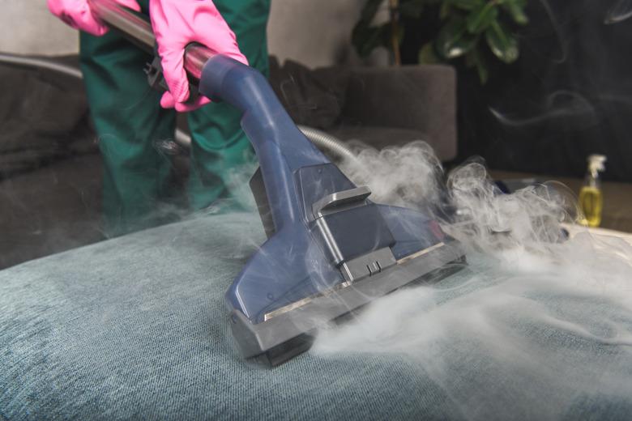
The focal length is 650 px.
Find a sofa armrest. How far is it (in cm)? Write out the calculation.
Position in the image: (406, 102)
Edges: (348, 87), (455, 116)
Size in the image = √((455 − 348)² + (116 − 87)²) = 111 px
Real size ≈ 38.2 cm
Depth = focal length × real size / size in the image = 650 × 38.2 / 111 = 223.7 cm
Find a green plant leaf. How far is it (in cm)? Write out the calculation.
Position in the image: (450, 37)
Edges: (443, 57), (459, 15)
Size in the image = √((459 − 443)² + (57 − 15)²) = 45 px
Real size ≈ 17.4 cm
Depth = focal length × real size / size in the image = 650 × 17.4 / 45 = 251.3 cm
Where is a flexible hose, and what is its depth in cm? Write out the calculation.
Position in the image: (327, 142)
Edges: (298, 126), (355, 158)
Size in the image = √((355 − 298)² + (158 − 126)²) = 65 px
Real size ≈ 12.4 cm
Depth = focal length × real size / size in the image = 650 × 12.4 / 65 = 124.0 cm
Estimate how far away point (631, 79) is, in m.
2.361
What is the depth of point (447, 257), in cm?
96.5
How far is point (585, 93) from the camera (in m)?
2.496
